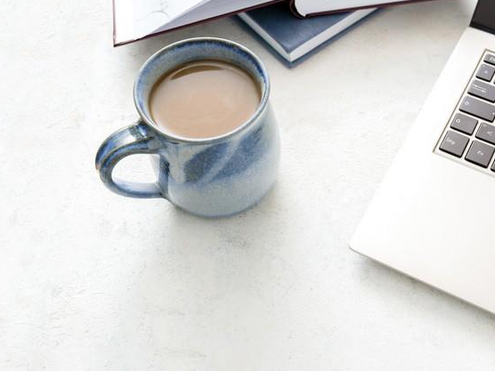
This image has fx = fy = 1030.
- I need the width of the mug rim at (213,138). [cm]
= 8.4
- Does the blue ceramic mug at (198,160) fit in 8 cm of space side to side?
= no
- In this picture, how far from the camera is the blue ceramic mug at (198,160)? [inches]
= 24.8
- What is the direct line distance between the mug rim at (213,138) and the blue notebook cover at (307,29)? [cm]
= 18.8
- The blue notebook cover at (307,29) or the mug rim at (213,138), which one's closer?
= mug rim
